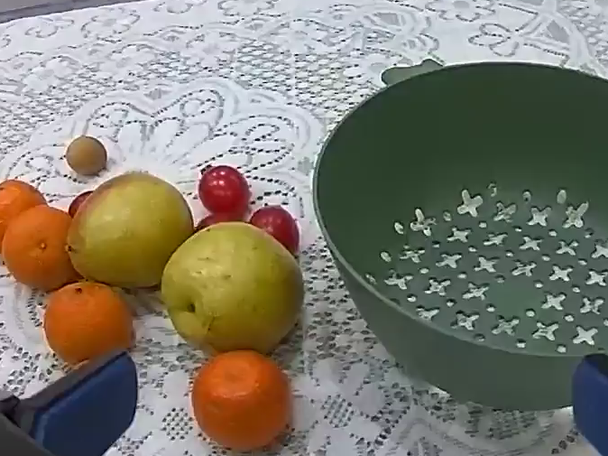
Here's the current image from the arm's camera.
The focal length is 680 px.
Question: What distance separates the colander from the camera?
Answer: 38.9 cm

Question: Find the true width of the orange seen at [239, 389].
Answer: 4.2 cm

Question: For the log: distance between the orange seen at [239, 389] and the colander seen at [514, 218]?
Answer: 19.5 cm

